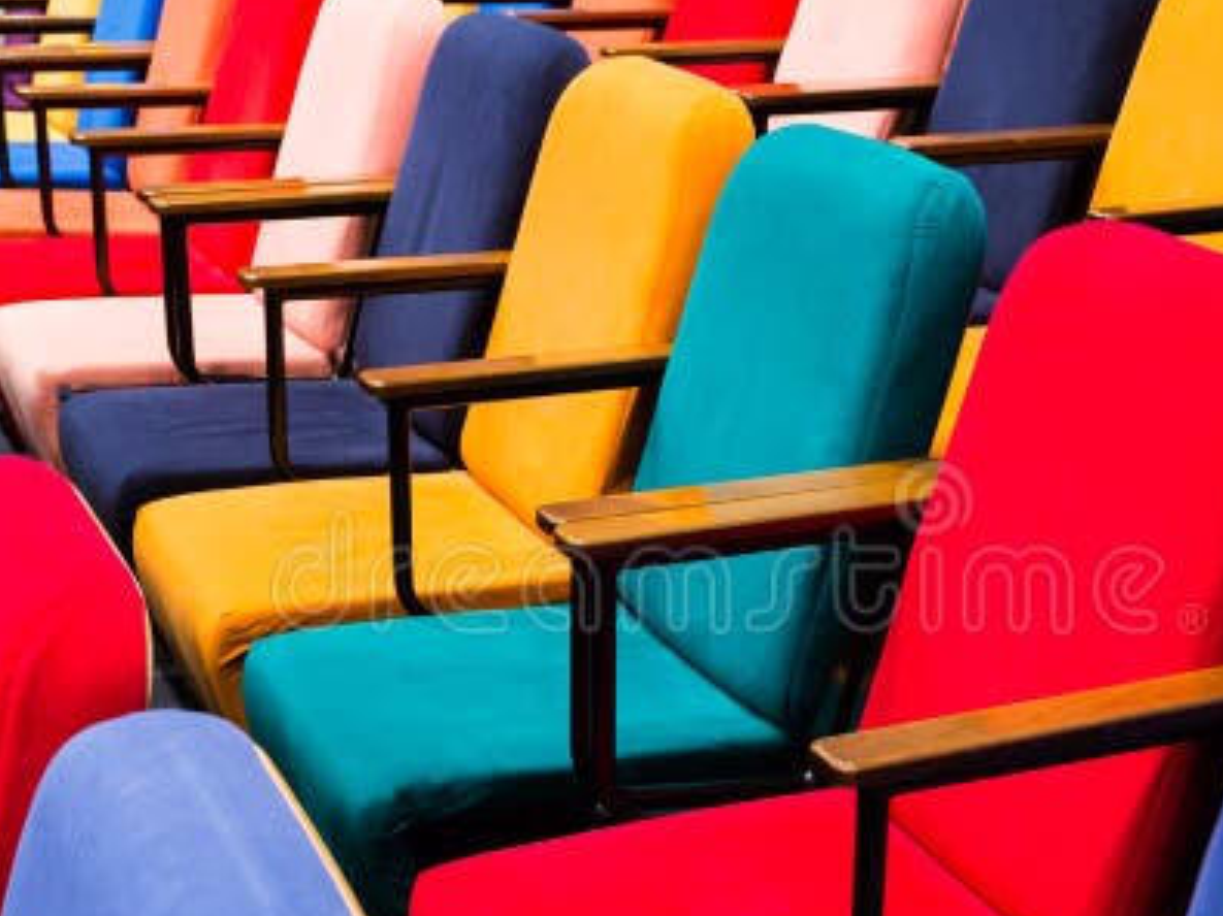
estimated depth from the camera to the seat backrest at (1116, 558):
2.71 meters
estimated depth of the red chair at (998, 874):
2.75 meters
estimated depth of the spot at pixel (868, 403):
3.06 meters
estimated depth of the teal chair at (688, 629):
3.21 meters
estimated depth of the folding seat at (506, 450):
3.67 meters
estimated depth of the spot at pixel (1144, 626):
2.67 meters
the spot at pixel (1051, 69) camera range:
4.43 meters
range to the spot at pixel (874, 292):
3.06 meters
